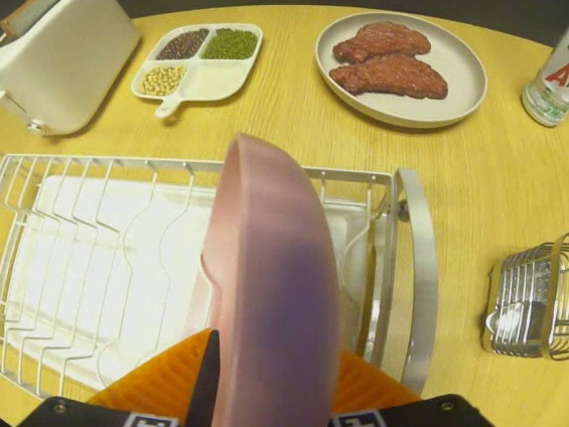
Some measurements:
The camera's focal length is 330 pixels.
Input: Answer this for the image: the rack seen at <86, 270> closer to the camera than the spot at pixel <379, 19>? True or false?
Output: true
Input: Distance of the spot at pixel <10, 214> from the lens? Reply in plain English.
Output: The estimated depth of the spot at pixel <10, 214> from the camera is 336 millimeters.
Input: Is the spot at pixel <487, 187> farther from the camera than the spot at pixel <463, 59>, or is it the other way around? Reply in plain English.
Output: In terms of distance to the camera, between the spot at pixel <487, 187> and the spot at pixel <463, 59> the larger belongs to the spot at pixel <463, 59>.
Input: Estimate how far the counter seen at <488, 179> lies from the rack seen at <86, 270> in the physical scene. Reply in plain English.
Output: A straight line from the rack seen at <86, 270> to the counter seen at <488, 179> would be 423 millimeters long.
